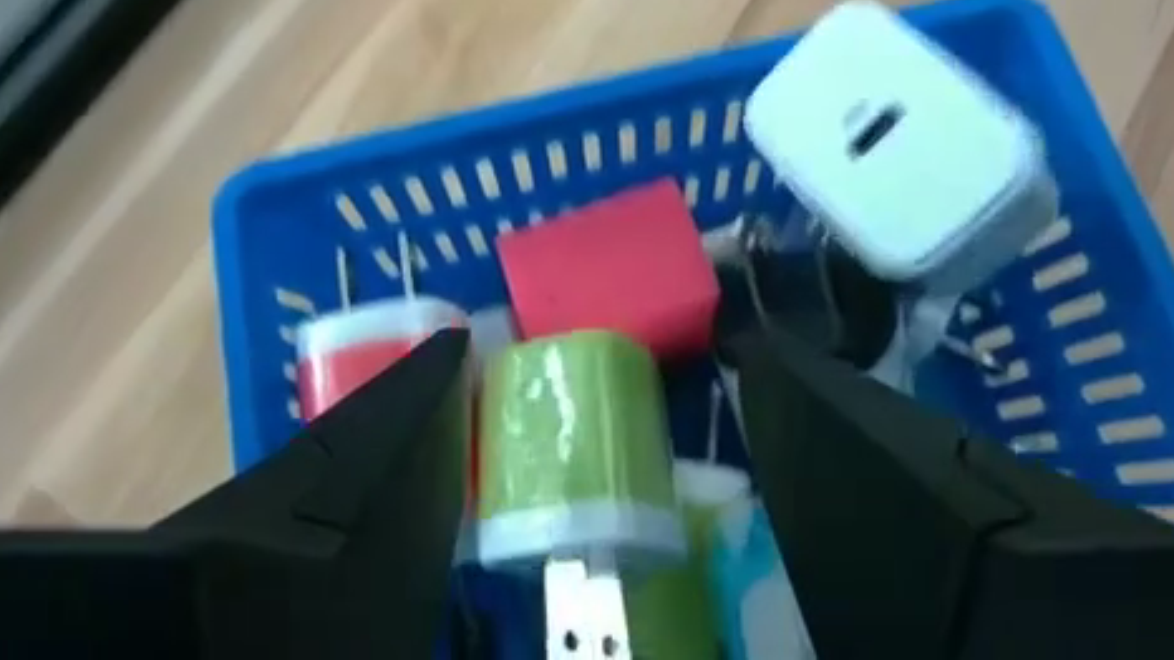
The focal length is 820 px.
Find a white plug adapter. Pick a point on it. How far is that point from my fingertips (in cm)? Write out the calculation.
Where the fingertips would meet: at (614, 357), depth: about 11.0 cm
White plug adapter: at (898, 144), depth: about 11.4 cm
Forward = object depth - fingertip depth = 11.4 - 11.0 = 0.4 cm
Right of the fingertips: about 4.0 cm
Down from the fingertips: about -2.9 cm
Total distance = sqrt(forward^2 + right^2 + down^2) = sqrt(0.4^2 + 4.0^2 + (-2.9)^2) = 5.0 cm
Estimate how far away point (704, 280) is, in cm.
14.7
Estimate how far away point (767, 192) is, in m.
0.161
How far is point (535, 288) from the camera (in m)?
0.150
